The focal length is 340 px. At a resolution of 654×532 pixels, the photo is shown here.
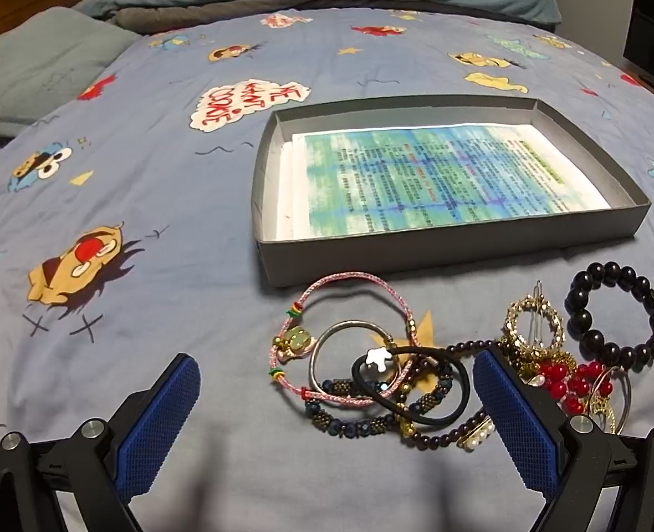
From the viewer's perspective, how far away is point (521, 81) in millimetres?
425

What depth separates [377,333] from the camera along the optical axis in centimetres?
17.9

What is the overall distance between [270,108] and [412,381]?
0.340 meters

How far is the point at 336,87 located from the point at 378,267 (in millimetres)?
317

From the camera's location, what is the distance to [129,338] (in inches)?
6.83

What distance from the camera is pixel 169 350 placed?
0.561 feet

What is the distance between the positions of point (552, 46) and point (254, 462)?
1.084 m

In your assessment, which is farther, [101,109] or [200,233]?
[101,109]

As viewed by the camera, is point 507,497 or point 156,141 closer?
point 507,497

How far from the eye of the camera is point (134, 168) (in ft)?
1.006

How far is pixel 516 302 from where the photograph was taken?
179 mm

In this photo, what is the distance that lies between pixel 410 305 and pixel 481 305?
1.68 inches

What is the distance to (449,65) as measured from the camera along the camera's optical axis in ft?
1.534

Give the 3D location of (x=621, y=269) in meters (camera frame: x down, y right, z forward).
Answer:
(0.004, 0.201, 0.170)

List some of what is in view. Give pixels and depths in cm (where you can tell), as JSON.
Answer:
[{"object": "pink cord bracelet", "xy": [338, 282]}, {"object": "shallow grey box", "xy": [449, 248], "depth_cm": 18.5}, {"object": "printed sheet", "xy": [438, 176], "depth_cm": 26.4}, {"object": "blue cartoon-print bedspread", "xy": [116, 204], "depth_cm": 27.2}, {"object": "black hair tie", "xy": [413, 384]}]

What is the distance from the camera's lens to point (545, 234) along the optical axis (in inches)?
7.13

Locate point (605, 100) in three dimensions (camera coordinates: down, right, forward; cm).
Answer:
(-29.4, 49.5, 40.2)

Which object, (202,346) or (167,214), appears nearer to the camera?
(202,346)
